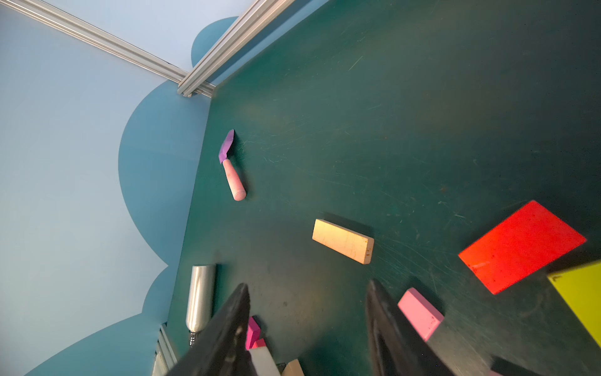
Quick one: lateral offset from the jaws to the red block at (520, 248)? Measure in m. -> right: 0.146
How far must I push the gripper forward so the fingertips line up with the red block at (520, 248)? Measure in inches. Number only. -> 1.6
